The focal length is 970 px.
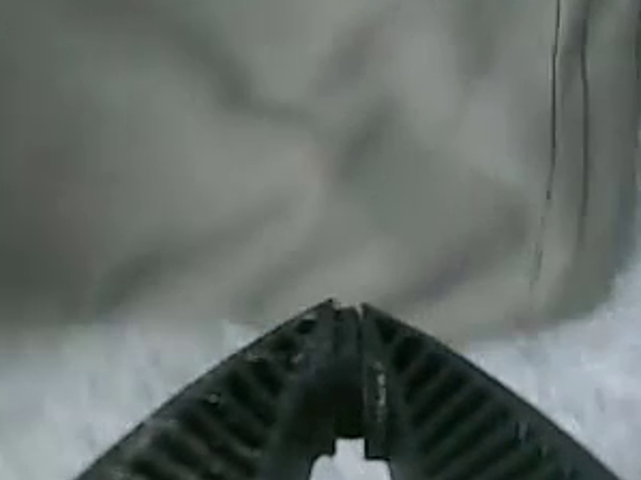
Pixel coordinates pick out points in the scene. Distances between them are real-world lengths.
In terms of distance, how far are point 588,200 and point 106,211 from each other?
9.9cm

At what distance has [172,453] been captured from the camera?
105 millimetres

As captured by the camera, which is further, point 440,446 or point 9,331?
point 9,331

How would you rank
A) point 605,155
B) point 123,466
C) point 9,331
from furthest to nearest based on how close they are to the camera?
point 9,331, point 605,155, point 123,466

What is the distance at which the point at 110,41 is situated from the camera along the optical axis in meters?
0.201

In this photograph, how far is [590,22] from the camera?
0.180 meters

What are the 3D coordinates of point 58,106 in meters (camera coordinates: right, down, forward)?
(-0.053, -0.028, 0.206)

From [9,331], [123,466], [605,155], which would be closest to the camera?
[123,466]

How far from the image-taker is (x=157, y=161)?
8.02 inches

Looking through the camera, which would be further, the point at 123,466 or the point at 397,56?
the point at 397,56

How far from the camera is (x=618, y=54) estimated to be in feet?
0.592

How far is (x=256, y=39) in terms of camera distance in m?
0.195

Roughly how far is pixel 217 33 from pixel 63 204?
4.9 cm

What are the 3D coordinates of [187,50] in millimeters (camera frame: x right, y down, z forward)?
(-27, -38, 198)

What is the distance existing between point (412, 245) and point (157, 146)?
0.184 ft

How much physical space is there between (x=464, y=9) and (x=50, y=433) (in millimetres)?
127

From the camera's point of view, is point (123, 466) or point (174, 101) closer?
point (123, 466)

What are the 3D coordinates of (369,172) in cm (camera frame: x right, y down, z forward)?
(1.0, -1.4, 19.5)

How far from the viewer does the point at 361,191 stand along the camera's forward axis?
0.196 meters

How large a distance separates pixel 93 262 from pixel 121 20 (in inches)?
1.99

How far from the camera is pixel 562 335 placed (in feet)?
0.630

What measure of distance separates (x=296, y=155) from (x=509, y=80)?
45 mm

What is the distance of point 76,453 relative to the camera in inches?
8.66
